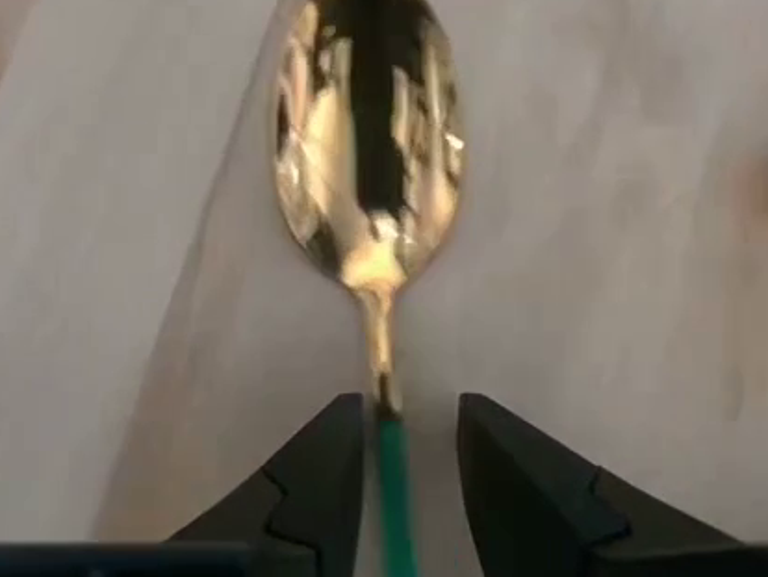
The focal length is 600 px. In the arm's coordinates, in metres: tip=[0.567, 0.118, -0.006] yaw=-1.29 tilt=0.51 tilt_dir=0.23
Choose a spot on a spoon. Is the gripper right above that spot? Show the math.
Spoon: pixel (370, 143)
Going straight down, the gripper lands at: (420, 414)
Error right in the picture ≈ -0.009 m
Error up in the picture ≈ 0.046 m
Picture right, in the arm's axes = (cos(yaw), sin(yaw)) = (cos(-1.29), sin(-1.29)) = (0.277, -0.961)
Picture up, in the arm's axes = (-sin(yaw), cos(yaw)) = (0.961, 0.277)
Move = error right · picture right + error up · picture up = -0.009 · (0.277, -0.961) + 0.046 · (0.961, 0.277) = (0.042, 0.021) m
New position = tip + move = (0.567, 0.118) + (0.042, 0.021) = (0.609, 0.139) m
Length of the move = √(0.042² + 0.021²) = 0.047 m
Lined up (within 0.02 m)? 0.047 ≥ 0.02, so no
